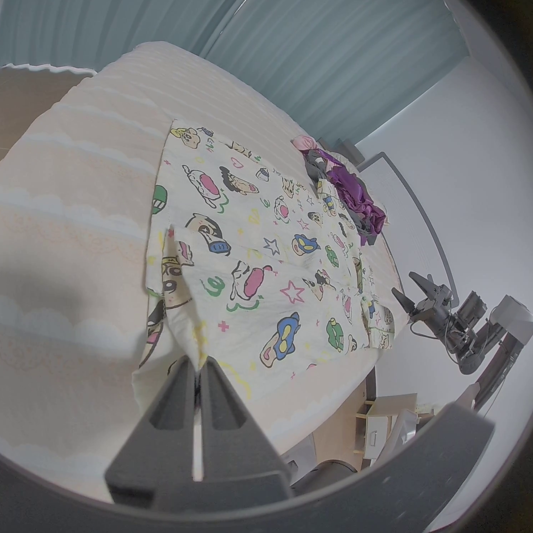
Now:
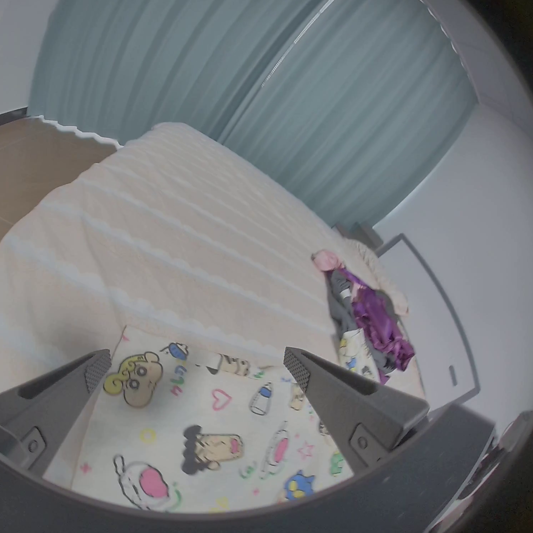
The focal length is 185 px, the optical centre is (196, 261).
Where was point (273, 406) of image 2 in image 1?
[272, 181]
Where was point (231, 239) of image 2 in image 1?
[225, 107]
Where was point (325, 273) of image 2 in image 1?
[302, 152]
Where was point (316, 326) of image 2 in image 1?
[296, 170]
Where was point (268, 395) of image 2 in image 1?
[266, 175]
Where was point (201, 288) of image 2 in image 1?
[211, 119]
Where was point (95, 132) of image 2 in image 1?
[69, 65]
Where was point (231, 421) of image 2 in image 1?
[246, 174]
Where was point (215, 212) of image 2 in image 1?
[210, 93]
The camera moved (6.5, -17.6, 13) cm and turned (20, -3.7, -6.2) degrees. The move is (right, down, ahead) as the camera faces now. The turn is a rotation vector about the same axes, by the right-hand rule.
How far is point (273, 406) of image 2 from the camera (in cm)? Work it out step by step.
In image 1: (272, 181)
Lens distortion: too large to triangulate
Depth by eye ≈ 16.8 cm
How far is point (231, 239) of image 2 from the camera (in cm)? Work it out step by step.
In image 1: (225, 107)
Lens distortion: too large to triangulate
Depth by eye ≈ 33.7 cm
